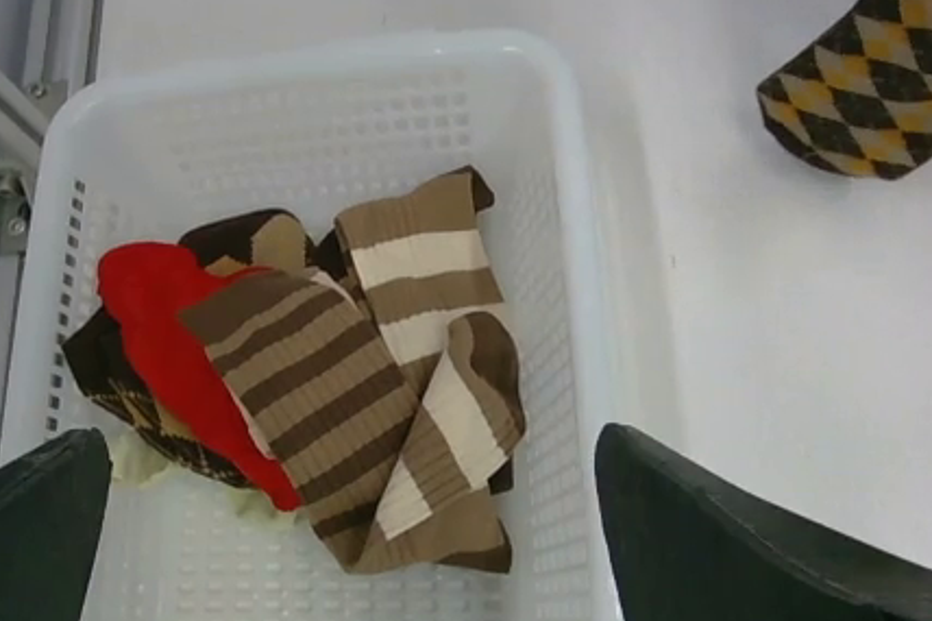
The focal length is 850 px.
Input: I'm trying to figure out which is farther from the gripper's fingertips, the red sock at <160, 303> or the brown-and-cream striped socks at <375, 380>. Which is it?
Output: The red sock.
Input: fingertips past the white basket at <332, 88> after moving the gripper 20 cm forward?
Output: No.
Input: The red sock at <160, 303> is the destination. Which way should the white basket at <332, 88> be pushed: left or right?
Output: Left.
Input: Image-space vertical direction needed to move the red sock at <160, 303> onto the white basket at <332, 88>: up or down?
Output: Up.
